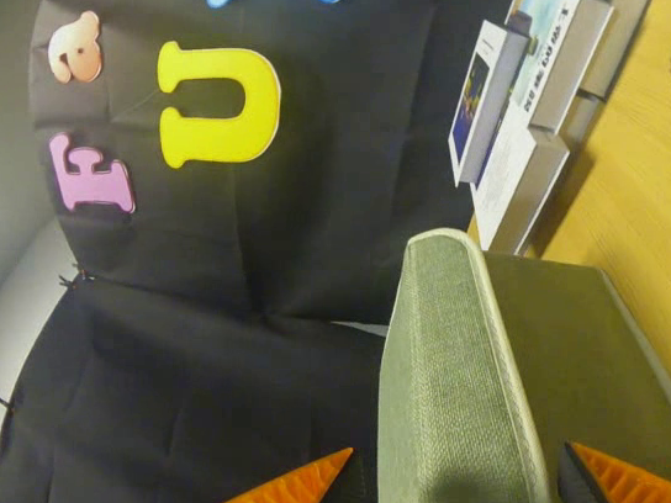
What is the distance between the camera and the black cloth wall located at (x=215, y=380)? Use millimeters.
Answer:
around 968 mm
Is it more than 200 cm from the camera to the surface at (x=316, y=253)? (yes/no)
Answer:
no
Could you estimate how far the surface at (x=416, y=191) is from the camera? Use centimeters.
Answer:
around 86.1 cm
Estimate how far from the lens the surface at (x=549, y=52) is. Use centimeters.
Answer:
around 29.6 cm
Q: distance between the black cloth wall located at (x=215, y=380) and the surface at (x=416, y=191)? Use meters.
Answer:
around 0.720 m
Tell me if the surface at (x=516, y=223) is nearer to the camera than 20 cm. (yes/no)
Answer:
no
